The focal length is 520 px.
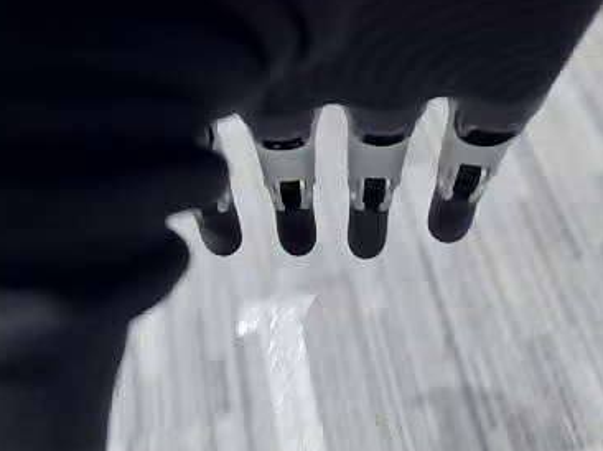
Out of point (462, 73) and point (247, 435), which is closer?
point (462, 73)

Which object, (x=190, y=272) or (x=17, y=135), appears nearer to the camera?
(x=17, y=135)

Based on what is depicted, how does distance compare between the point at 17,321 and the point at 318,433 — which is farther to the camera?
the point at 318,433

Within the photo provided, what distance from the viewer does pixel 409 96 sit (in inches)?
4.83

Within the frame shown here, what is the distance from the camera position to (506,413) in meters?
0.544

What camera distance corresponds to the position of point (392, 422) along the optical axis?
578mm

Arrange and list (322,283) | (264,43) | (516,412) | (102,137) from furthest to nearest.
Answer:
1. (322,283)
2. (516,412)
3. (264,43)
4. (102,137)

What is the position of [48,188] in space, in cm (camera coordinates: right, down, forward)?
(-3.8, -0.5, 8.1)

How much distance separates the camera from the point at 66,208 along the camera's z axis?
0.083 m

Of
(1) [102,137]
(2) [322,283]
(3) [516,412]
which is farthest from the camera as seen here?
(2) [322,283]

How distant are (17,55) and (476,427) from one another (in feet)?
1.910

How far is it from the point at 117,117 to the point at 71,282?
0.038 metres

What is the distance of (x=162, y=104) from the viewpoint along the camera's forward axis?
3.31 inches

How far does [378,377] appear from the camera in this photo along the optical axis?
604 mm

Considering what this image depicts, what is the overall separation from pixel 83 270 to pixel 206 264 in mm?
651

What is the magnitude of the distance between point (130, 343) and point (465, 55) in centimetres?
70.1

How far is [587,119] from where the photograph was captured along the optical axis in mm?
654

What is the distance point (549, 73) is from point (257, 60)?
0.081m

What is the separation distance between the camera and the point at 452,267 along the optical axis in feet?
2.059

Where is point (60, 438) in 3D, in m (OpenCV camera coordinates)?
(-0.057, 0.050, 0.116)

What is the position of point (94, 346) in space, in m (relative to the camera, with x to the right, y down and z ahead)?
(-0.043, 0.025, 0.106)

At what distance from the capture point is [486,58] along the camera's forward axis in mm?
129

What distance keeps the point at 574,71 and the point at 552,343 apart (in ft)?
1.126
